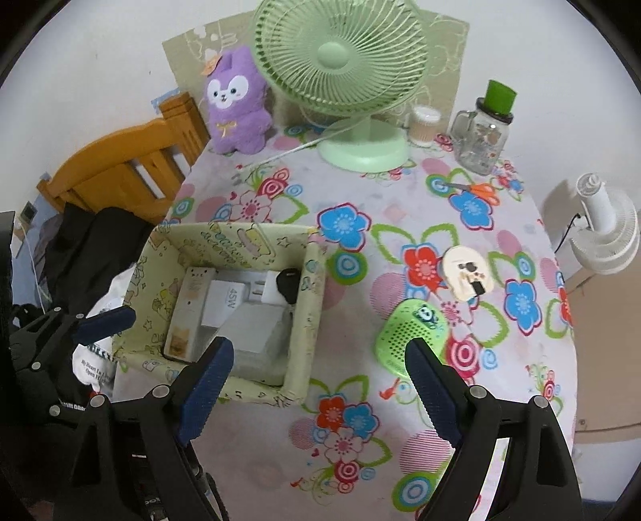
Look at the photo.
Of the cream round plug adapter at (x=466, y=273) and the spot at pixel (x=177, y=153), the more distant from the viewpoint is the spot at pixel (x=177, y=153).
Of the pale green cartoon-print storage box at (x=296, y=332) and the purple plush at (x=236, y=102), the more distant from the viewpoint is the purple plush.
Of the spot at pixel (x=232, y=193) and the green desk fan at (x=344, y=67), the more distant from the viewpoint is the spot at pixel (x=232, y=193).
Of the black plug at (x=287, y=282) and the cotton-swab pot at (x=422, y=126), the more distant from the viewpoint is the cotton-swab pot.
Of the spot at pixel (x=429, y=211) and the spot at pixel (x=519, y=311), the more distant from the viewpoint is the spot at pixel (x=429, y=211).
Of the spot at pixel (x=318, y=139) and the spot at pixel (x=479, y=222), the more distant from the viewpoint is the spot at pixel (x=318, y=139).
The spot at pixel (x=524, y=279) is at a depth of 27cm.
